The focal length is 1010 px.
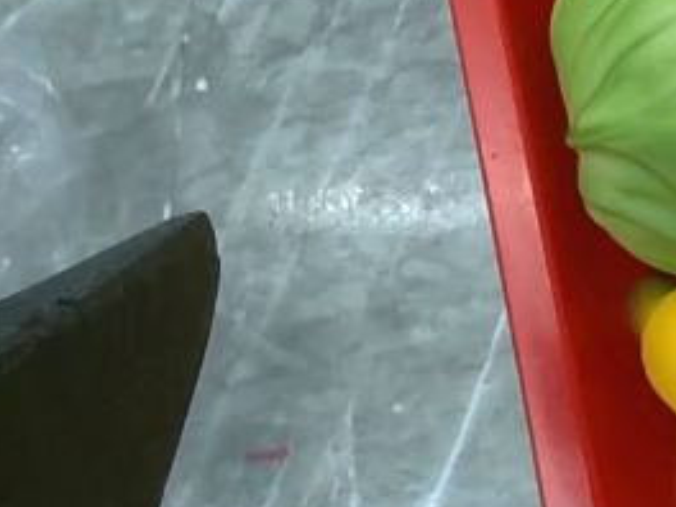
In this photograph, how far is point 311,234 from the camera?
34.4cm

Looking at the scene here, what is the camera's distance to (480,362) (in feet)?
1.020

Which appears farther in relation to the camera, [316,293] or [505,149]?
[316,293]

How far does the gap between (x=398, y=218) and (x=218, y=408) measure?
8.8 cm

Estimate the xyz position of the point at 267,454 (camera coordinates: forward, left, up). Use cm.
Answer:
(34.5, 2.1, -6.4)

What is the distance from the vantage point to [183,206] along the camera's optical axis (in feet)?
1.217

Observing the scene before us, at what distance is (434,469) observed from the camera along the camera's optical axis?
12.42 inches

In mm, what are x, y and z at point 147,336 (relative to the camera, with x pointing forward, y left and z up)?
(136, 23, -10)

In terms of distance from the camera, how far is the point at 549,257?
0.221m

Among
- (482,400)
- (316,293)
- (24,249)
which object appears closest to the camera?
(482,400)

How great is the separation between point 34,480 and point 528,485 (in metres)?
0.213

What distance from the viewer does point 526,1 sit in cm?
24.5

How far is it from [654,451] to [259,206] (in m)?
0.168

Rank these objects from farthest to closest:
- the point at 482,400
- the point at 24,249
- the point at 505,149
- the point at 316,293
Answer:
the point at 24,249, the point at 316,293, the point at 482,400, the point at 505,149

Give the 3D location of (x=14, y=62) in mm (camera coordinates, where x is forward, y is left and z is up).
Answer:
(418, 126, 76)

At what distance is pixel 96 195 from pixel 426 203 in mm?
133

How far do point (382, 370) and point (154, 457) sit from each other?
0.625 feet

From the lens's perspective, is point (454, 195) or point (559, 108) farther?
point (454, 195)

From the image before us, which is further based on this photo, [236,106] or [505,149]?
[236,106]

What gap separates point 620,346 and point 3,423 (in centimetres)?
16.4

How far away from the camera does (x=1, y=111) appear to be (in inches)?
16.46

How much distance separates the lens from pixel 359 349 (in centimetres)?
33.1

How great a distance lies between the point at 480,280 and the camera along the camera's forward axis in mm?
313
